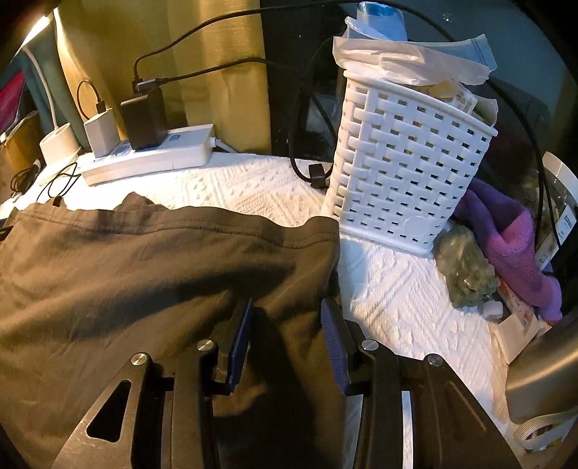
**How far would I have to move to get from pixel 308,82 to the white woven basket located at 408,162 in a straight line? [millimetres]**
121 mm

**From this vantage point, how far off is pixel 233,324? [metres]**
0.09 m

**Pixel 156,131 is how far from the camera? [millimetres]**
190 mm

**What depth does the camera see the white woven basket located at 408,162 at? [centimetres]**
11 cm

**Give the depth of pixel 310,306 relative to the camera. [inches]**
5 in

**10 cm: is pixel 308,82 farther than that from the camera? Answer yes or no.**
yes

